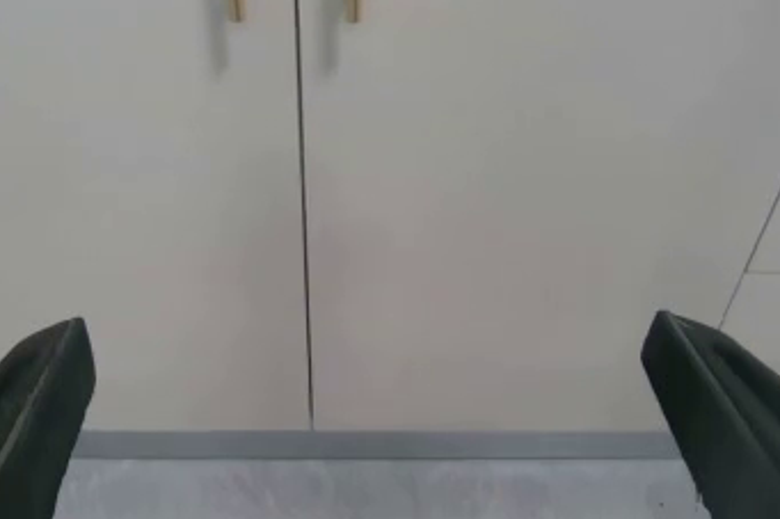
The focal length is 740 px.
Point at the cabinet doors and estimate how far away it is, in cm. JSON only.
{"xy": [504, 184], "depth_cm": 65.0}
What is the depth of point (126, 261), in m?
0.704
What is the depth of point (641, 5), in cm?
54.6
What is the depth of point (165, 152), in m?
0.625
